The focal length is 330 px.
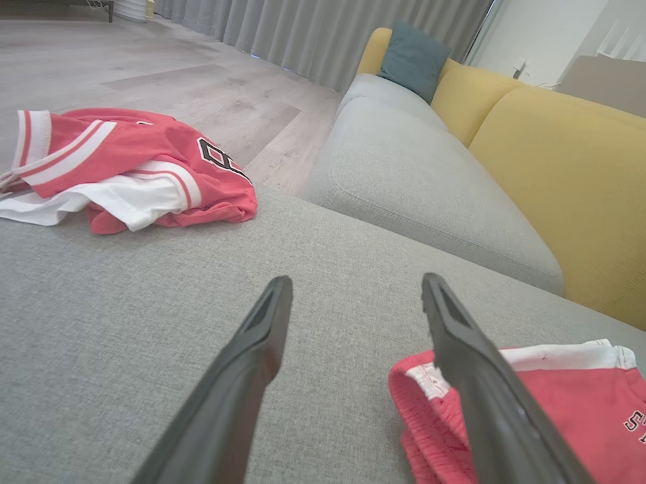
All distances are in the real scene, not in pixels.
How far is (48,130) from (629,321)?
907mm

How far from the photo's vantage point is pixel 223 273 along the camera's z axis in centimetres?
25.7

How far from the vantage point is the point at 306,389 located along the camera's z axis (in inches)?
7.74

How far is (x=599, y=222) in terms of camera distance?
2.113 feet

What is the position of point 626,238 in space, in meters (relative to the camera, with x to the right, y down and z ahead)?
(0.589, -0.008, 0.571)

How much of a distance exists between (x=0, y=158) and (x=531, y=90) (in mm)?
1705

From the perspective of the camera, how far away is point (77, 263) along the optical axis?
23.0cm

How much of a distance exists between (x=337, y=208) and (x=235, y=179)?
258 mm

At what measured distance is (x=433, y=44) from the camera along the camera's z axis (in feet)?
7.927

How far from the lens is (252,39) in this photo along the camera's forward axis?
3360 mm

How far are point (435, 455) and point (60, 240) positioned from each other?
0.279 m

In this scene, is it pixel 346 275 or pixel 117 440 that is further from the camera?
pixel 346 275

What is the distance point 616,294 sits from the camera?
0.571 meters

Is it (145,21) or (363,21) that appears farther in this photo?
(363,21)

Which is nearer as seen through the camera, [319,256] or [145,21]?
[319,256]

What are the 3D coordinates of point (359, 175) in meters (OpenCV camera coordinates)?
(0.069, -0.127, 0.625)

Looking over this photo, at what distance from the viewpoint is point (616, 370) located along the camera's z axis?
283 millimetres

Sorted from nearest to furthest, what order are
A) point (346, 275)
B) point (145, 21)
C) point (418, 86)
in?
1. point (346, 275)
2. point (418, 86)
3. point (145, 21)

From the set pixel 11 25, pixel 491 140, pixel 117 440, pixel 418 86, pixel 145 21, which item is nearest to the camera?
pixel 117 440

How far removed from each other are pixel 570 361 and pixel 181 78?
7.204 feet

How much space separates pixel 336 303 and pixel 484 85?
1770mm

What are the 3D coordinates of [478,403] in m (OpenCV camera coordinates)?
(0.032, 0.034, 0.064)

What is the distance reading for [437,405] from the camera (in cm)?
16.3
